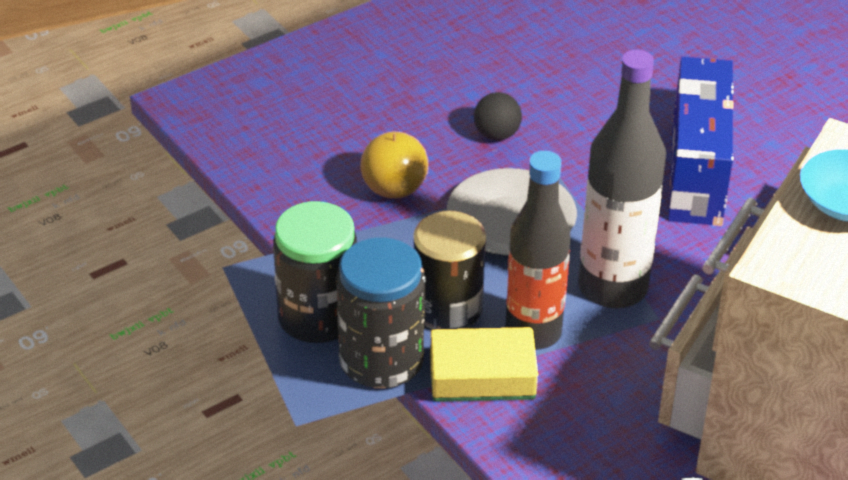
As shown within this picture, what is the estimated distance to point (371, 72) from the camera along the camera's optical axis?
2214mm

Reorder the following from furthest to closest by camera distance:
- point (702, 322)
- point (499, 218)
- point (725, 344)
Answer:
point (499, 218) > point (702, 322) > point (725, 344)

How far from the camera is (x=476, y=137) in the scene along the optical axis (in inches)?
83.60

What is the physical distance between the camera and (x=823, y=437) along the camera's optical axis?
1633mm

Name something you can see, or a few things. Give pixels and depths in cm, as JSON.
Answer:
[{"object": "box", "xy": [701, 141], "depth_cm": 196.9}]

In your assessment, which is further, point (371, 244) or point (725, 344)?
point (371, 244)

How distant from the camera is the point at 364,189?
6.737 feet

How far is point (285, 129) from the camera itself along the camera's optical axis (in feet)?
6.993

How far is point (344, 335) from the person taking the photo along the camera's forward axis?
70.74 inches

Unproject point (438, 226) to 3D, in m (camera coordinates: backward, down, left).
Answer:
(-1.845, -0.014, -0.015)

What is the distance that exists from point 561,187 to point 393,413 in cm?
75.1

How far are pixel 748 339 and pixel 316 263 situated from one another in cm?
44.4

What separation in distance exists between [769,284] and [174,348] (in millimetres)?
1397

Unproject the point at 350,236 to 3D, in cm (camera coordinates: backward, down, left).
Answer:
(-180.5, -0.4, 7.3)

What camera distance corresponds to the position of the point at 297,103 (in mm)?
2168

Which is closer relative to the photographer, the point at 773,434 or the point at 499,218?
the point at 773,434

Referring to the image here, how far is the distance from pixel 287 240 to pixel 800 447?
1.760 feet

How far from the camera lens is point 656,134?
1794 mm
